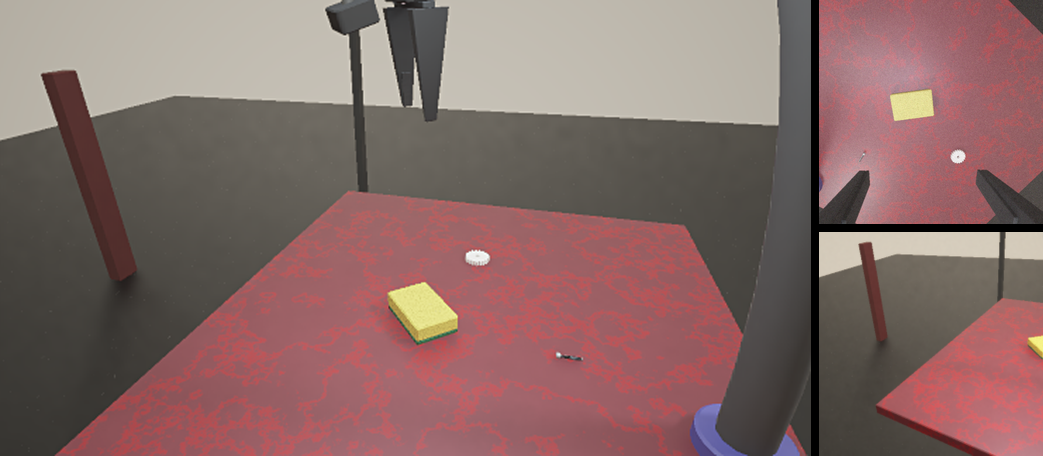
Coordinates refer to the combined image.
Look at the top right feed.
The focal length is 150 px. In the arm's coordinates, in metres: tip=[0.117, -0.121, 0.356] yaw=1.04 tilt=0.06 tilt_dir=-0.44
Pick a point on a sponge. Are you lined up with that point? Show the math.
Sponge: at (912, 104)
Going straight down, the gripper lands at: (913, 104)
Offset right in the image ≈ -0.003 m
Offset up in the image ≈ -0.001 m
Image right, in the arm's axes = (cos(yaw), sin(yaw)) = (cos(1.04), sin(1.04)) = (0.506, 0.862)
Image up, in the arm's axes = (-sin(yaw), cos(yaw)) = (-0.862, 0.506)
Move = offset right · image right + offset up · image up = -0.003 · (0.506, 0.862) + (-0.001) · (-0.862, 0.506) = (-0.001, -0.003) m
Goal = tip + move = (0.117, -0.121) + (-0.001, -0.003) = (0.116, -0.124) m
Length of the move = √((-0.001)² + (-0.003)²) = 0.003 m
Lined up (within 0.02 m)? 0.003 < 0.02, so yes
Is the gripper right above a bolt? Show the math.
Bolt: at (861, 156)
Going straight down, the gripper lands at: (913, 104)
Offset right in the image ≈ -0.141 m
Offset up in the image ≈ -0.153 m
Image right, in the arm's axes = (cos(yaw), sin(yaw)) = (cos(1.04), sin(1.04)) = (0.506, 0.862)
Image up, in the arm's axes = (-sin(yaw), cos(yaw)) = (-0.862, 0.506)
Move = offset right · image right + offset up · image up = -0.141 · (0.506, 0.862) + (-0.153) · (-0.862, 0.506) = (0.061, -0.199) m
Goal = tip + move = (0.117, -0.121) + (0.061, -0.199) = (0.178, -0.320) m
Length of the move = √(0.061² + (-0.199)²) = 0.208 m
Lined up (within 0.02 m)? 0.208 ≥ 0.02, so no
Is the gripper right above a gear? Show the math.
Gear: at (957, 154)
Going straight down, the gripper lands at: (913, 104)
Offset right in the image ≈ 0.126 m
Offset up in the image ≈ -0.145 m
Image right, in the arm's axes = (cos(yaw), sin(yaw)) = (cos(1.04), sin(1.04)) = (0.506, 0.862)
Image up, in the arm's axes = (-sin(yaw), cos(yaw)) = (-0.862, 0.506)
Move = offset right · image right + offset up · image up = 0.126 · (0.506, 0.862) + (-0.145) · (-0.862, 0.506) = (0.189, 0.035) m
Goal = tip + move = (0.117, -0.121) + (0.189, 0.035) = (0.306, -0.086) m
Length of the move = √(0.189² + 0.035²) = 0.192 m
Lined up (within 0.02 m)? 0.192 ≥ 0.02, so no
